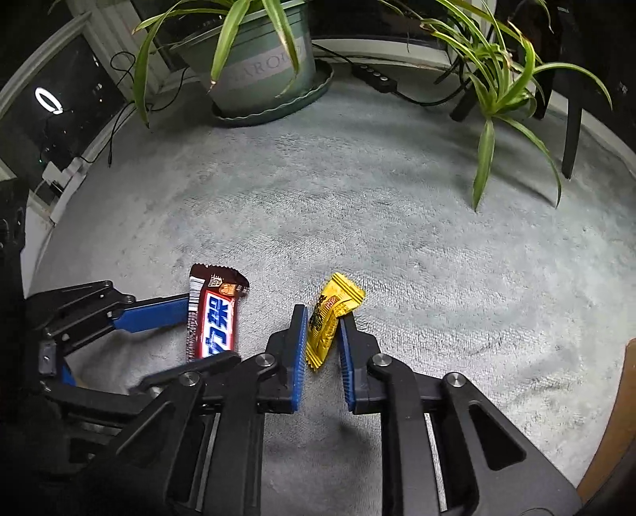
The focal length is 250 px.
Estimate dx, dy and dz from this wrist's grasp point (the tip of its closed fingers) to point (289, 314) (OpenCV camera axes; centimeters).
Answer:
(-1.8, 0.0, 0.6)

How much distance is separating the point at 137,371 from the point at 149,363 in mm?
19

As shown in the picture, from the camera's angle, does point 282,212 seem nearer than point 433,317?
No

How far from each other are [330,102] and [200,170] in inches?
5.82

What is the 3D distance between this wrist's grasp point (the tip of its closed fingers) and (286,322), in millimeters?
21

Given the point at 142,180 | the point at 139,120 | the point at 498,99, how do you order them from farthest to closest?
the point at 139,120, the point at 142,180, the point at 498,99

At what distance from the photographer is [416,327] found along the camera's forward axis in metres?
0.118

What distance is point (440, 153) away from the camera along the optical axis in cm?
16.4

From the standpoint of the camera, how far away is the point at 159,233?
18.9cm

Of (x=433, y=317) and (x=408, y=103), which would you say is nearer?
(x=433, y=317)

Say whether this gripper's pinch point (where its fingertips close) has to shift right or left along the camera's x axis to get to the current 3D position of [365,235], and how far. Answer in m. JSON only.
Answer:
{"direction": "right", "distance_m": 0.027}

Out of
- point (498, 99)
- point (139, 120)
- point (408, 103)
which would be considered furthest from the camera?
point (139, 120)

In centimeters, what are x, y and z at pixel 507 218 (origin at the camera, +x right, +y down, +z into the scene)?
(12.9, -2.2, 13.1)

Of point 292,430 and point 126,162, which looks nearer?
point 292,430

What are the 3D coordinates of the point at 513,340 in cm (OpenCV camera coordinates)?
(11.1, 5.1, 10.0)

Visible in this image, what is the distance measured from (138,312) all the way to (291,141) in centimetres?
17.9

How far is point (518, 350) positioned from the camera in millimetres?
97

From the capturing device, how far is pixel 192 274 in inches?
5.49

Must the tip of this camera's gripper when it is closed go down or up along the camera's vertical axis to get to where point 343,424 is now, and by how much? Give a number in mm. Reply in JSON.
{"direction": "down", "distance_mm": 54}

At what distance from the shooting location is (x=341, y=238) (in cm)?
15.0

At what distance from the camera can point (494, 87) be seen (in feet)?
0.323

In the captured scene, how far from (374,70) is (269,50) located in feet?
0.429

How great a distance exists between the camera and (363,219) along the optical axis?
6.01 inches

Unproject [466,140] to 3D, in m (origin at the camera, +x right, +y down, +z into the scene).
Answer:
(0.126, -0.094, 0.166)

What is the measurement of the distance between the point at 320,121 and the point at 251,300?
0.168m

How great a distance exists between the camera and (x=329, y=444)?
99 millimetres

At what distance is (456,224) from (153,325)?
201 mm
